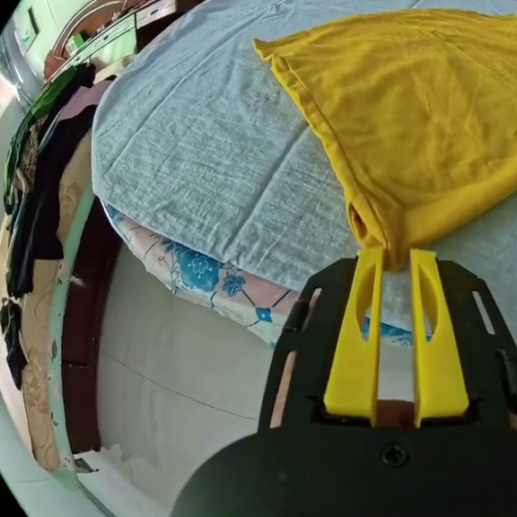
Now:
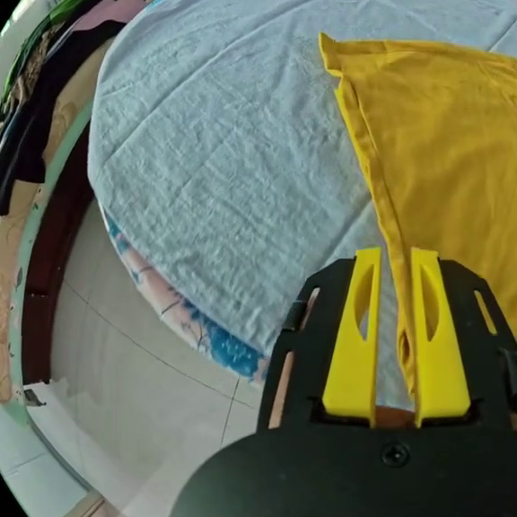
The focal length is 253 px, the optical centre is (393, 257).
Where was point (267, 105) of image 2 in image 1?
[222, 95]
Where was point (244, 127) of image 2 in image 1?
[205, 114]
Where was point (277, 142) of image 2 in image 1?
[230, 113]
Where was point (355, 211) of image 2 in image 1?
[295, 135]
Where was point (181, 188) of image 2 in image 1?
[161, 165]
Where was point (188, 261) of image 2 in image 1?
[165, 207]
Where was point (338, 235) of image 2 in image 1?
[282, 154]
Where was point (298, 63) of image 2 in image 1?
[242, 64]
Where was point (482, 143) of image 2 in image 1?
[405, 63]
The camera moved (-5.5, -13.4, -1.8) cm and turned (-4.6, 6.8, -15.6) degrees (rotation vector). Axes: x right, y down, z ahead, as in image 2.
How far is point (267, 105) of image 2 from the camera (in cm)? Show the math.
Match in image 1: (222, 95)
Lens distortion: too large to triangulate
Depth ≈ 23.1 cm
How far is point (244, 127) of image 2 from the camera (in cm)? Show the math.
Match in image 1: (205, 114)
Lens distortion: too large to triangulate
Depth ≈ 22.0 cm
